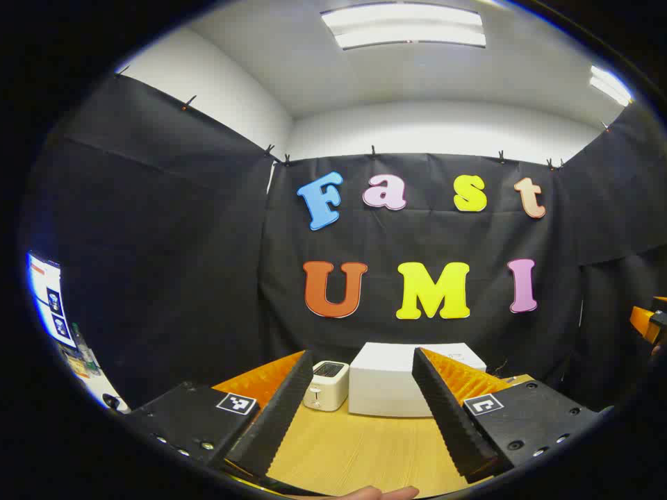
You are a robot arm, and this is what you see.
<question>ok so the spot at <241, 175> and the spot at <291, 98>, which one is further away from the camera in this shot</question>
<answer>spot at <291, 98></answer>
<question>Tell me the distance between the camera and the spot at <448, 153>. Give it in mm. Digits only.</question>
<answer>1038</answer>
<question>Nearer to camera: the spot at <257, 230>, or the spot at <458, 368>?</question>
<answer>spot at <458, 368></answer>
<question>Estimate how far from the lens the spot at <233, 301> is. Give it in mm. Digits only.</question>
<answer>890</answer>
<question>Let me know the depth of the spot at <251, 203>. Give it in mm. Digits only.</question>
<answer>1030</answer>
